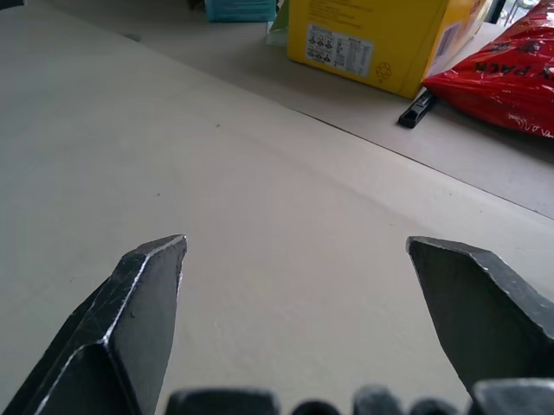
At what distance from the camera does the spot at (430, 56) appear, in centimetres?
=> 27.9
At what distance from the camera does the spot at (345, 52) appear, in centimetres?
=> 30.7
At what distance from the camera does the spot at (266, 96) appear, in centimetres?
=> 29.2
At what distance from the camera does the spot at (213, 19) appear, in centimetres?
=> 42.7
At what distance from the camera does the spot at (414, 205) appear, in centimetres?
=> 20.1
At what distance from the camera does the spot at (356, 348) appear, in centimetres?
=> 13.8
